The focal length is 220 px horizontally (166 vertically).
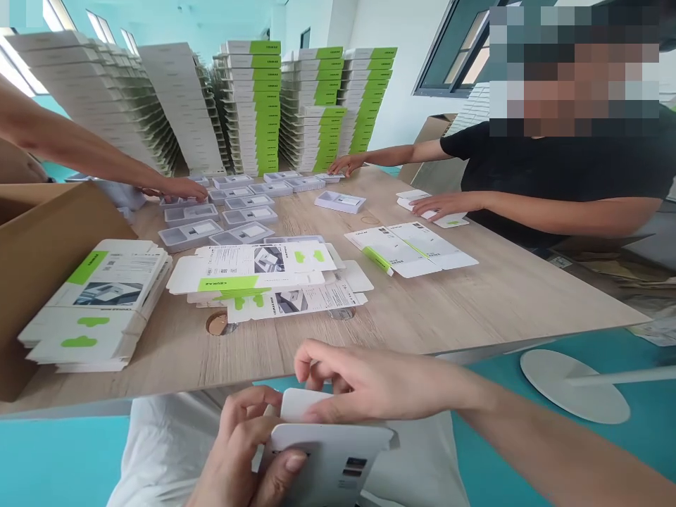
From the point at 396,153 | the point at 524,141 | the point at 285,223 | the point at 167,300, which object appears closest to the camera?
the point at 167,300

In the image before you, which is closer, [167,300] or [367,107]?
[167,300]

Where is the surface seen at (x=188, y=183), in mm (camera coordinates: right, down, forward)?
(-382, -244, 482)

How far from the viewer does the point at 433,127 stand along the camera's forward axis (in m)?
2.145

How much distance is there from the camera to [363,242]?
1.740 feet

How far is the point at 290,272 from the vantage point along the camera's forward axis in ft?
1.101

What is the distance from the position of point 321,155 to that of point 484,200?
59.8 centimetres

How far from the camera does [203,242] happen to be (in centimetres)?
44.3

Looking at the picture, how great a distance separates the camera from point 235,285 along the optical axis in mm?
294

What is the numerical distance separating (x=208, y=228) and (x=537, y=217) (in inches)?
30.02

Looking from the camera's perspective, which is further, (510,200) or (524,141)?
(524,141)

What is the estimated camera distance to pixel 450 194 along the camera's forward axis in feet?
2.266

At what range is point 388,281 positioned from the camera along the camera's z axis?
1.561ft

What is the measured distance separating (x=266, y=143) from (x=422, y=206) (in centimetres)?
60.3

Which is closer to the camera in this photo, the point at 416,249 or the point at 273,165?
the point at 416,249

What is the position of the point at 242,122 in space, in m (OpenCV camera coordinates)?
(-0.310, -0.577, 0.653)

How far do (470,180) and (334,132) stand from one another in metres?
0.559

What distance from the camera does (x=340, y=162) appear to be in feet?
2.732

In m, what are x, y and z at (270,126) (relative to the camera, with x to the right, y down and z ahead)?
(-0.232, -0.584, 0.709)

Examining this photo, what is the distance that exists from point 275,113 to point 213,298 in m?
0.806

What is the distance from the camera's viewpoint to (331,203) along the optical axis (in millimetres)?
683

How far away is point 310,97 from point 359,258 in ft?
2.731

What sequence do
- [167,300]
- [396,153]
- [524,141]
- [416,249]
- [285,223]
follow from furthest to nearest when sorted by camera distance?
1. [396,153]
2. [524,141]
3. [285,223]
4. [416,249]
5. [167,300]
